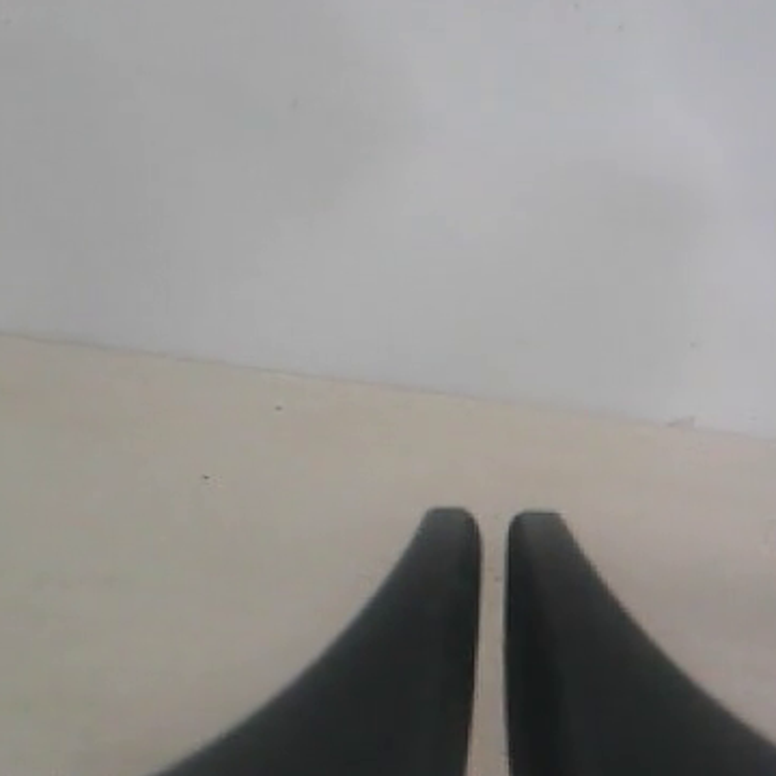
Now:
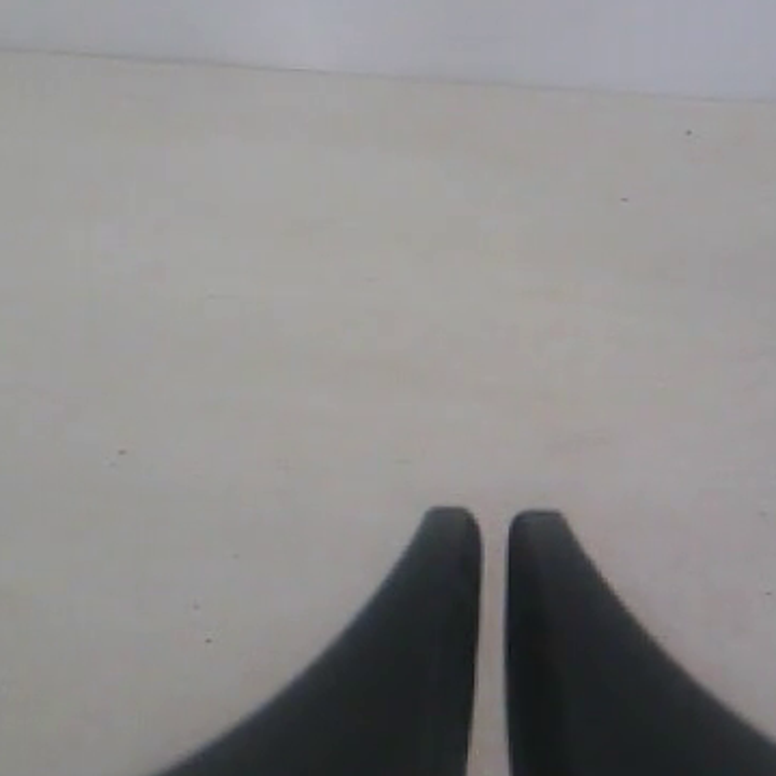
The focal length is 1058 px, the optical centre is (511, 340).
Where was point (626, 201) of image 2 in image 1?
[206, 482]
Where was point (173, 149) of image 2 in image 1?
out of view
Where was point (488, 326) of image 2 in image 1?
[35, 624]
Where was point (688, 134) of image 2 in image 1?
[276, 413]
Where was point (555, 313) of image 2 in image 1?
[113, 607]
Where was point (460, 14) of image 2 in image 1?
[49, 278]
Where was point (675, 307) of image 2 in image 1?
[242, 598]
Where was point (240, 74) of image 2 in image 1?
out of view
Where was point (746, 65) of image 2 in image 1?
[336, 351]
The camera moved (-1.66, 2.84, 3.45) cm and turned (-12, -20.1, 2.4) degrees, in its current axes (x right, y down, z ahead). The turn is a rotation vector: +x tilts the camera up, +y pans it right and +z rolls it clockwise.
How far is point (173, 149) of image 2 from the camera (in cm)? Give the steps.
Match in image 1: out of view, so can't triangulate
Depth by eye ≈ 60.5 cm
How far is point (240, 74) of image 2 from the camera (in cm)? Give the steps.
Match in image 1: out of view, so can't triangulate
Depth by eye ≈ 70.0 cm
